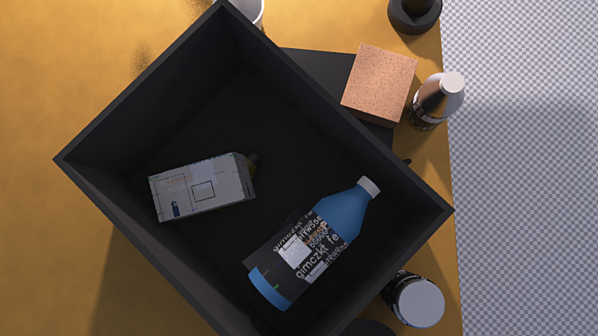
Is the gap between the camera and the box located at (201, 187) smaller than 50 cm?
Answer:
no
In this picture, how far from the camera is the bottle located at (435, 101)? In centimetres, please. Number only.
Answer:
66.3
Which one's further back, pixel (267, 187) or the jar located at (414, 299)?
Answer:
pixel (267, 187)
